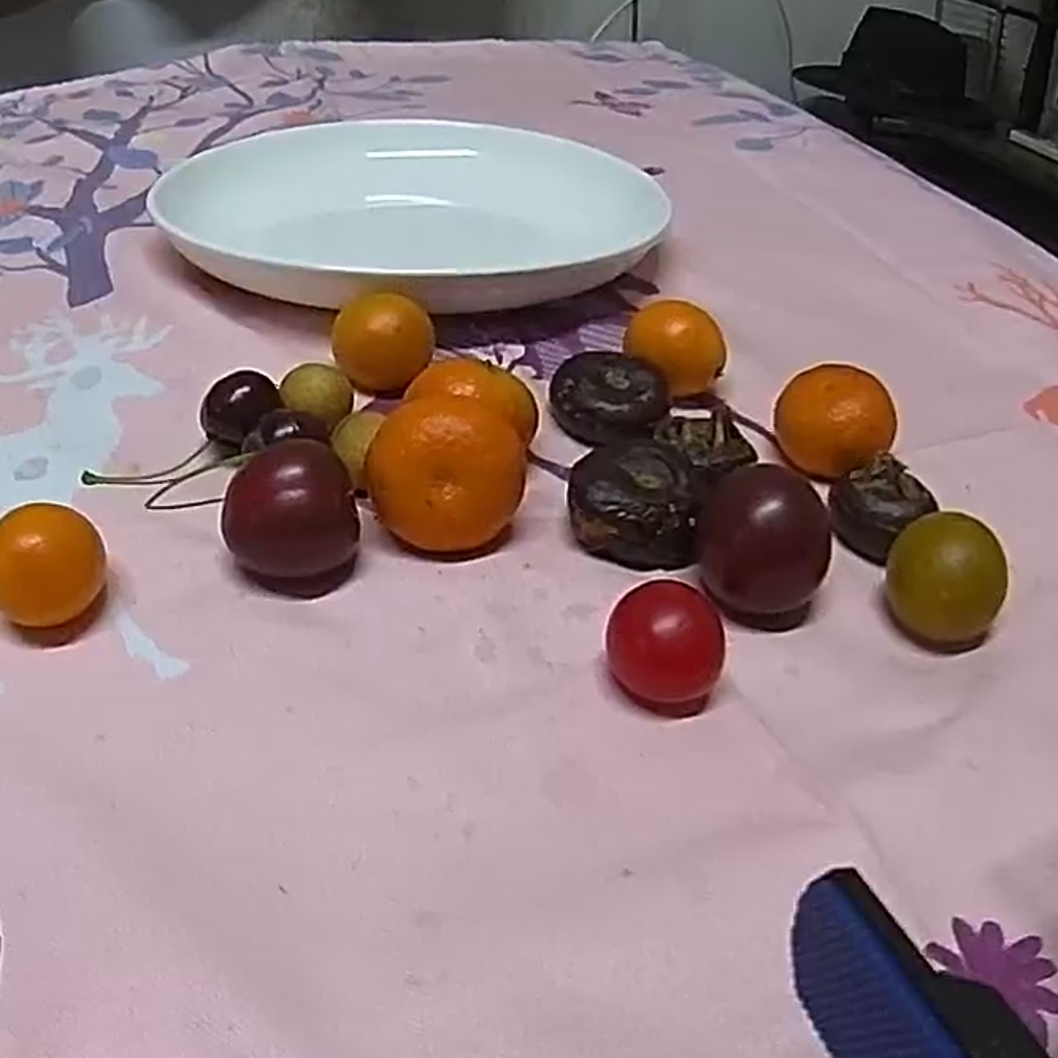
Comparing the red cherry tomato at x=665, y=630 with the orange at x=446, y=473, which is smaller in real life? The red cherry tomato.
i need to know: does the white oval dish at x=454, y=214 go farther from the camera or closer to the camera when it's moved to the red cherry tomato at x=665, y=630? Closer.
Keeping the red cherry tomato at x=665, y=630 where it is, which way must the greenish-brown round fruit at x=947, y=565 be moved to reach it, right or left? Left.
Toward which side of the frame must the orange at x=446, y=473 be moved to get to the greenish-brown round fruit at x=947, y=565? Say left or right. Right.
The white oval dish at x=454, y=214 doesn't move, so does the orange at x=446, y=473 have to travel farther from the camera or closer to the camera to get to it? Farther.
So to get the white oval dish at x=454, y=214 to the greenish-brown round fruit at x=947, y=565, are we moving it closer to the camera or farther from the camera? Closer.
